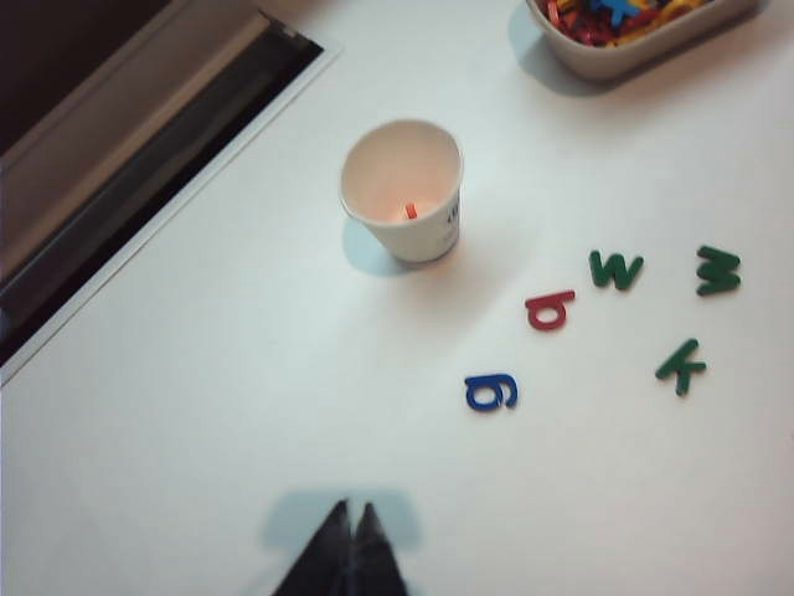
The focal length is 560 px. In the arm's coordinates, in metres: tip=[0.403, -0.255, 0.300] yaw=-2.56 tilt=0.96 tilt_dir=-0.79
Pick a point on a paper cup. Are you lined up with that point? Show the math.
Paper cup: pixel (400, 190)
Where the gripper would land if lowered straight down: (509, 551)
Error right in the image ≈ -0.055 m
Error up in the image ≈ 0.220 m
Image right, in the arm's axes = (cos(yaw), sin(yaw)) = (cos(-2.56), sin(-2.56)) = (-0.836, -0.549)
Image up, in the arm's axes = (-sin(yaw), cos(yaw)) = (0.549, -0.836)
Move = error right · image right + error up · image up = -0.055 · (-0.836, -0.549) + 0.220 · (0.549, -0.836) = (0.167, -0.154) m
Goal = tip + move = (0.403, -0.255) + (0.167, -0.154) = (0.570, -0.409) m
Distance to move = √(0.167² + (-0.154)²) = 0.227 m
Lined up (within 0.02 m)? 0.227 ≥ 0.02, so no
